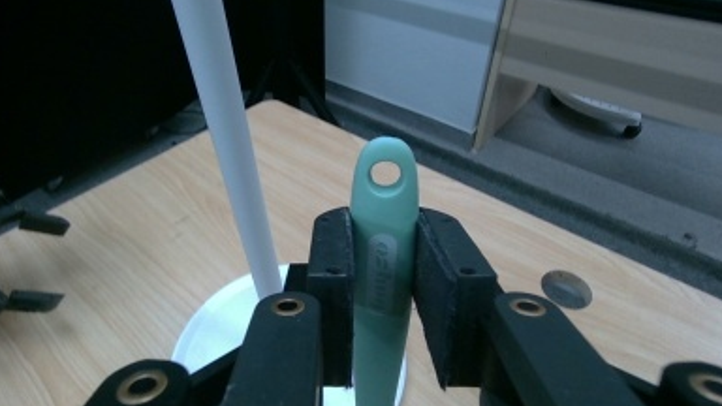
The breadth of the small dark disc is about 4.9 cm.
Comparing how far the spatula handle and the small dark disc are from the camera, the farther is the small dark disc.
